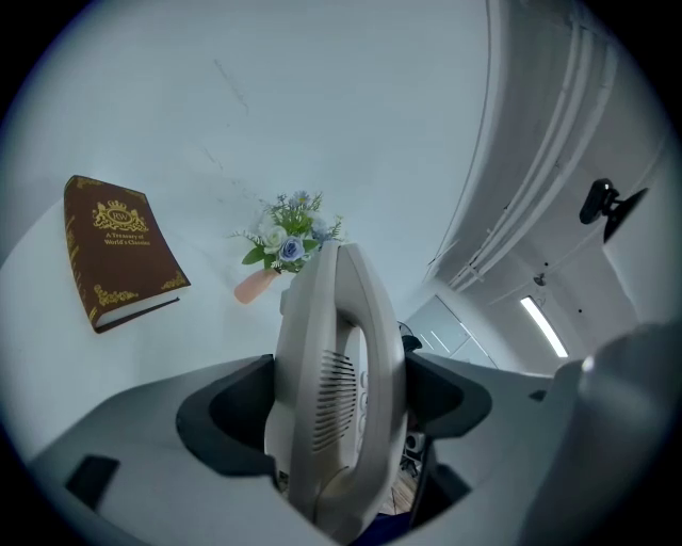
Q1. what depth is the surface at (x=448, y=157) at
(Unit: cm)
A1. 61.3

Q2. From where the camera is, is the surface at (x=472, y=163) the more distant one compared to the surface at (x=412, y=309)?
A2. No.

Q3. Checking: how far is the surface at (x=353, y=164) from my camera right now in cm?
A3. 42.0

Q4. Estimate depth: the surface at (x=377, y=299). (Unit: cm)
A4. 9.8

Q5. Tell me the distance from the viewpoint to the surface at (x=395, y=384). (Unit: cm)
A5. 7.9

Q6. The surface at (x=218, y=243) — depth in cm?
A6. 36.2

Q7. Compute the norm of the vector from the surface at (x=448, y=157) to the surface at (x=472, y=163). (Unit: cm)
A7. 42.2

